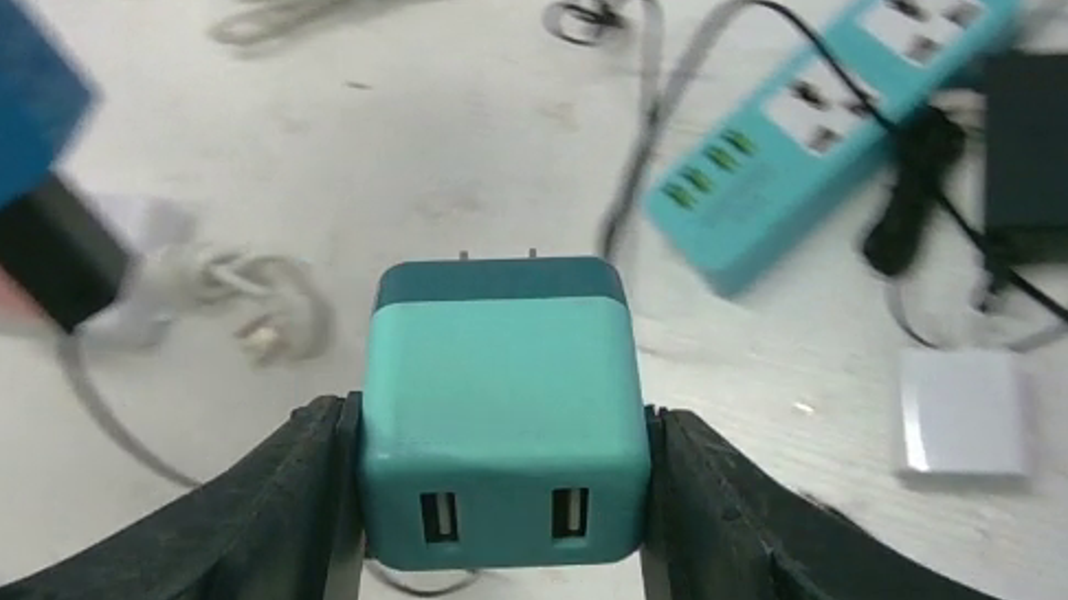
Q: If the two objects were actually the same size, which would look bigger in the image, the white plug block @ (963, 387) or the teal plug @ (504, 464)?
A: the teal plug
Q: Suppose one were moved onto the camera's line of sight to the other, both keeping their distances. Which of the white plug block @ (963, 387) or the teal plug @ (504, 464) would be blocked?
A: the white plug block
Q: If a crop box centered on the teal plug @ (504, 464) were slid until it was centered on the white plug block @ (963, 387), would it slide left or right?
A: right
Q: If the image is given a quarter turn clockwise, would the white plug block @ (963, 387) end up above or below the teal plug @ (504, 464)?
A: below
